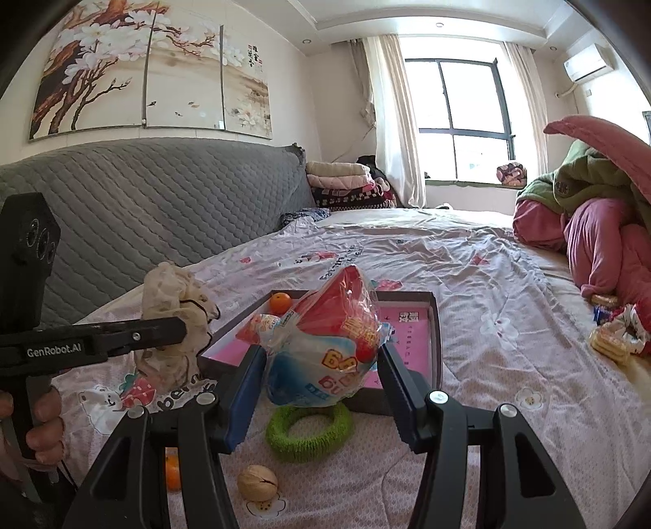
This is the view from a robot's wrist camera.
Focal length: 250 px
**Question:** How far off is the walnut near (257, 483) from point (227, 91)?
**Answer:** 75.1 in

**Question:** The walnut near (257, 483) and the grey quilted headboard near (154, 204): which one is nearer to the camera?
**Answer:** the walnut

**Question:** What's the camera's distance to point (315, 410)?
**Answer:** 8.6 in

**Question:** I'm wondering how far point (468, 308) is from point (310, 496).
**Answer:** 14.4 in

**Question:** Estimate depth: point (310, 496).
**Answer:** 5.5 in

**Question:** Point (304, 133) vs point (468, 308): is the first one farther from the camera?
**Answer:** yep

